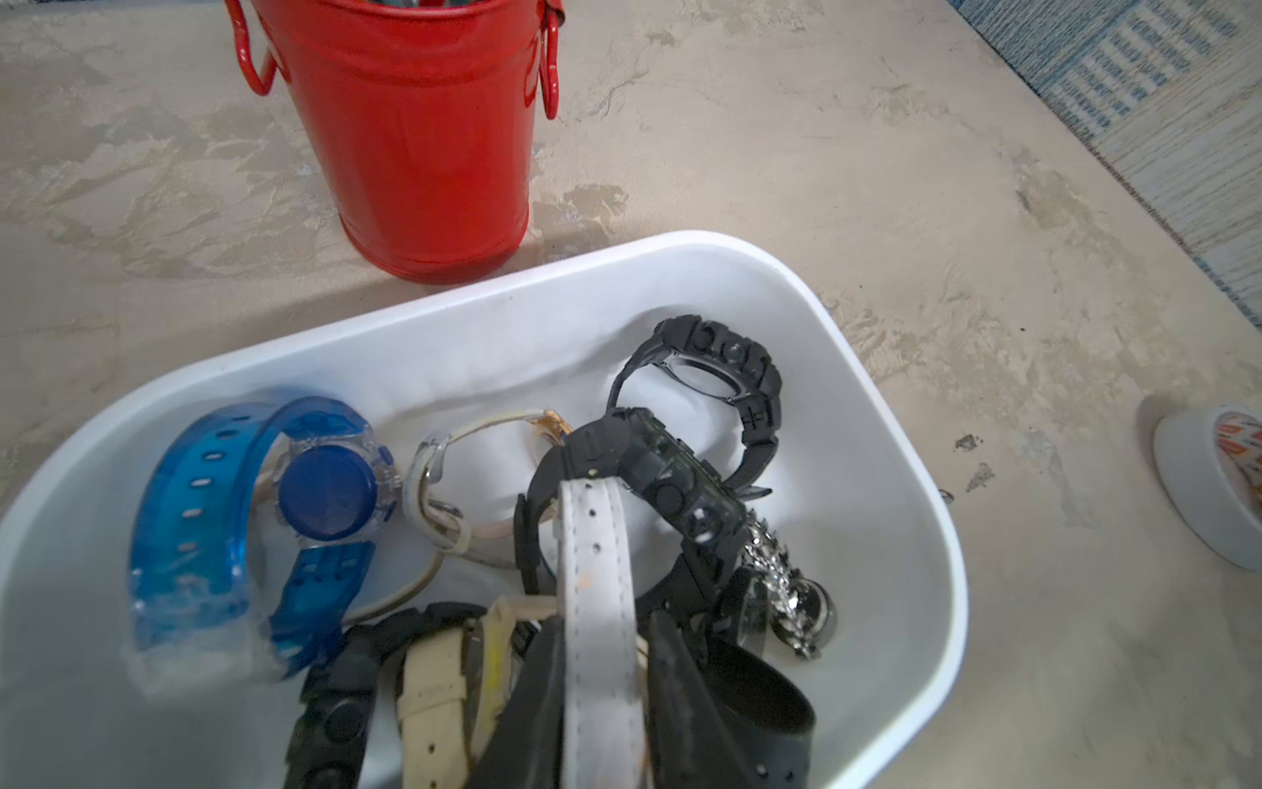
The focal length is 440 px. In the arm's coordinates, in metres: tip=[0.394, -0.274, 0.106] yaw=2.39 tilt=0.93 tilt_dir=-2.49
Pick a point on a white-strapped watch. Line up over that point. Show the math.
White-strapped watch: at (594, 580)
Going straight down, the gripper lands at: (610, 632)
Gap right in the image ≈ -0.007 m
Gap up in the image ≈ 0.009 m
Image right, in the arm's axes = (cos(yaw), sin(yaw)) = (cos(2.39), sin(2.39)) = (-0.731, 0.683)
Image up, in the arm's axes = (-sin(yaw), cos(yaw)) = (-0.683, -0.731)
Move = gap right × image right + gap up × image up = -0.007 × (-0.731, 0.683) + 0.009 × (-0.683, -0.731) = (-0.001, -0.011) m
New position = tip + move = (0.394, -0.274) + (-0.001, -0.011) = (0.393, -0.285) m
Distance to move = √((-0.001)² + (-0.011)²) = 0.011 m
Lined up before moving (within 0.02 m)? 0.011 < 0.02, so yes
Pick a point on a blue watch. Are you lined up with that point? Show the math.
Blue watch: at (328, 484)
Going straight down, the gripper lands at: (610, 632)
Gap right in the image ≈ -0.081 m
Gap up in the image ≈ 0.038 m
Image right, in the arm's axes = (cos(yaw), sin(yaw)) = (cos(2.39), sin(2.39)) = (-0.731, 0.683)
Image up, in the arm's axes = (-sin(yaw), cos(yaw)) = (-0.683, -0.731)
Move = gap right × image right + gap up × image up = -0.081 × (-0.731, 0.683) + 0.038 × (-0.683, -0.731) = (0.033, -0.083) m
New position = tip + move = (0.394, -0.274) + (0.033, -0.083) = (0.427, -0.357) m
Distance to move = √(0.033² + (-0.083)²) = 0.089 m
Lined up (within 0.02 m)? 0.089 ≥ 0.02, so no
